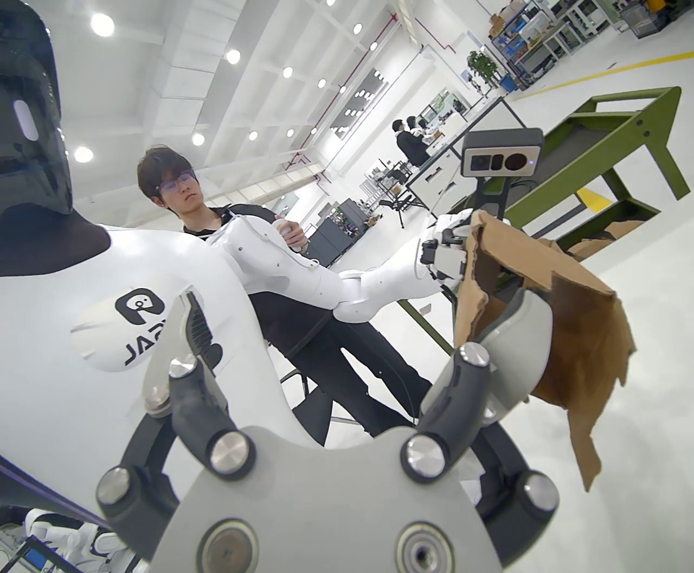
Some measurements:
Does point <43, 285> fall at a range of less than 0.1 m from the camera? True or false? false
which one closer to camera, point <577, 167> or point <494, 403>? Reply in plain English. Point <494, 403>.
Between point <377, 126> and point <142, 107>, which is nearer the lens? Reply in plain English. point <142, 107>
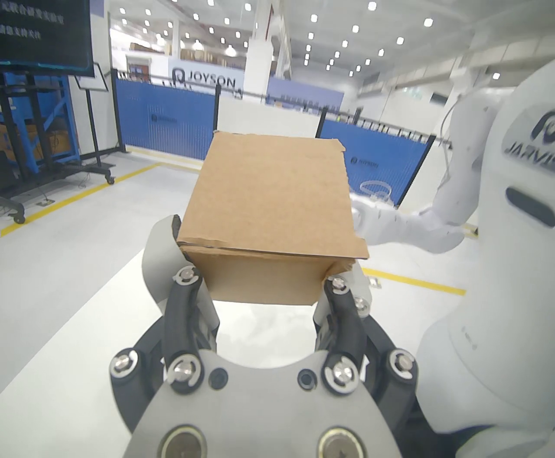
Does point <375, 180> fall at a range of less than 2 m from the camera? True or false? false
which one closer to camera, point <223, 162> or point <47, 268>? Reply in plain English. Point <223, 162>.
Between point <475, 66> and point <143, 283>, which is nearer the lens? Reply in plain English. point <143, 283>
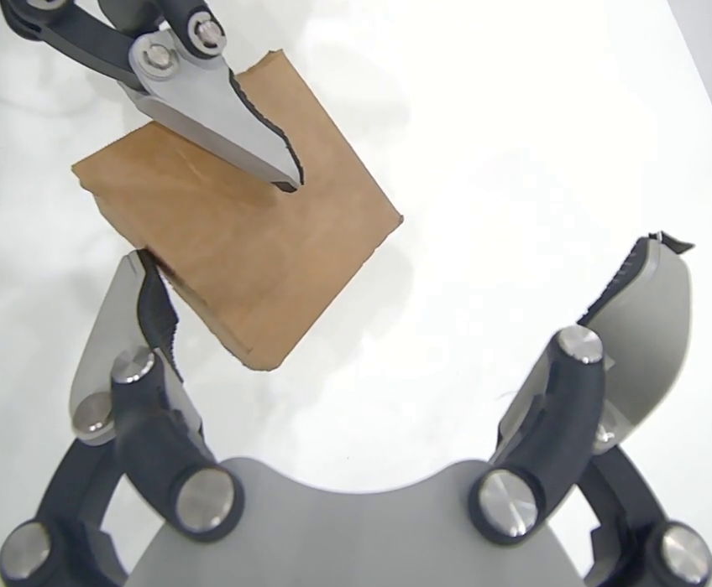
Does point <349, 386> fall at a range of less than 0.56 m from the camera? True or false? true
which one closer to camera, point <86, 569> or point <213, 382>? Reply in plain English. Point <86, 569>.
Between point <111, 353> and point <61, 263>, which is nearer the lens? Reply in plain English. point <111, 353>
